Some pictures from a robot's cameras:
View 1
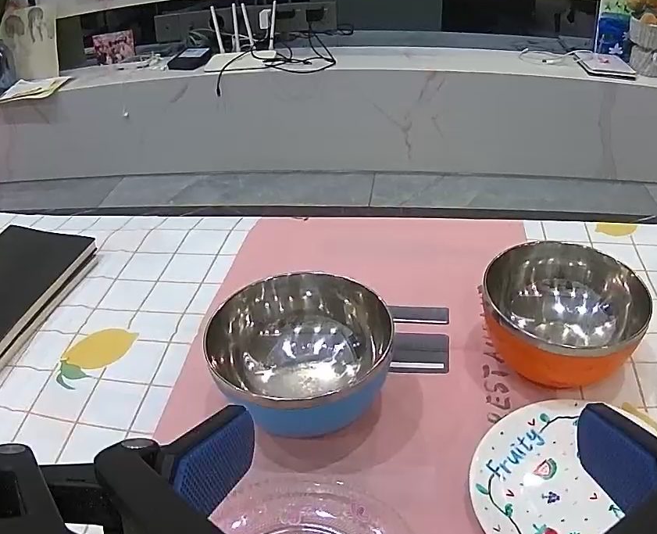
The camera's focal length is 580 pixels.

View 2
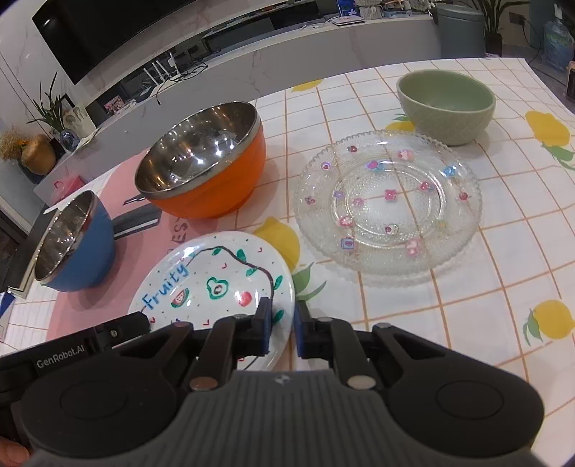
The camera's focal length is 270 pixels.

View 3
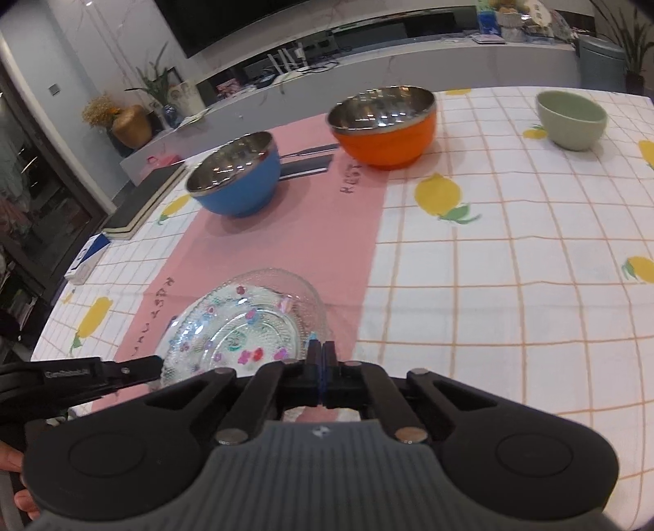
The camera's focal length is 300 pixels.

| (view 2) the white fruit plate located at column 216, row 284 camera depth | 0.2 m. |
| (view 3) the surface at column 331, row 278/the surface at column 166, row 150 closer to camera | The surface at column 331, row 278. |
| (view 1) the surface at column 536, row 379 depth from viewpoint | 0.4 m. |
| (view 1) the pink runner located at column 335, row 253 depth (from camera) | 0.6 m. |
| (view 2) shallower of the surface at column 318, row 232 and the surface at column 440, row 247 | The surface at column 440, row 247. |
